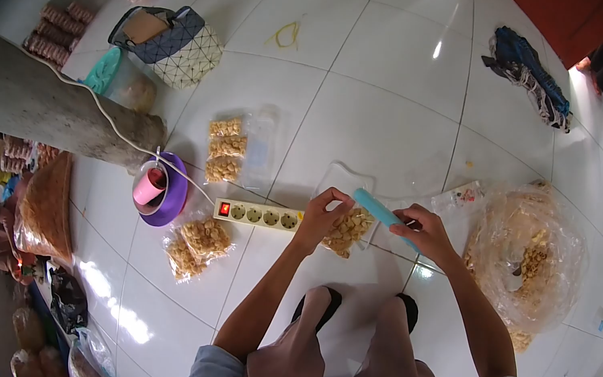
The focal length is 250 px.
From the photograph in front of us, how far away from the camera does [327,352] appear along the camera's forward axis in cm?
50.0

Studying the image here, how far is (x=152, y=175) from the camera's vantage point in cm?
60.8

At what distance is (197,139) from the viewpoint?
0.67 meters

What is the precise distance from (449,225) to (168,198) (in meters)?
0.75

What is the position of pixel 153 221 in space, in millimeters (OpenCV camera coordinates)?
(-448, 90, 643)

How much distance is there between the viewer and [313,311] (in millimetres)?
366

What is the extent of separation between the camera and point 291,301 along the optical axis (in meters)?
0.52

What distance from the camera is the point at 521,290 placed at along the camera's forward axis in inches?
17.09

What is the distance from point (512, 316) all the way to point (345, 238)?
458 millimetres

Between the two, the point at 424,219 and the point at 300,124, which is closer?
the point at 424,219

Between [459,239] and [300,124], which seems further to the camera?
[300,124]

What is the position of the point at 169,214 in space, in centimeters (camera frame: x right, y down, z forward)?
(-38.0, 6.9, 63.1)

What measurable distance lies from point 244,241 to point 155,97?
0.62 metres

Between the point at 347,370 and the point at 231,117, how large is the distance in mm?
753

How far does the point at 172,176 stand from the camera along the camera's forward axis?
0.64 metres

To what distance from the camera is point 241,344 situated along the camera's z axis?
0.923 feet

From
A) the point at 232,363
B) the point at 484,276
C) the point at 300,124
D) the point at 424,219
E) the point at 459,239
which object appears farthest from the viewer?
the point at 300,124

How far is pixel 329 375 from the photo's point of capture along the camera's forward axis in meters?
0.48

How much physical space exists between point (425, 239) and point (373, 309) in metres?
0.30

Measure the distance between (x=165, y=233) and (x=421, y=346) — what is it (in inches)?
29.87

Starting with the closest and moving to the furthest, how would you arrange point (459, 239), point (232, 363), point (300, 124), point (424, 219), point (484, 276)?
point (232, 363), point (424, 219), point (484, 276), point (459, 239), point (300, 124)

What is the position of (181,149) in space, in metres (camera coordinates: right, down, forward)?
(-0.365, -0.123, 0.682)
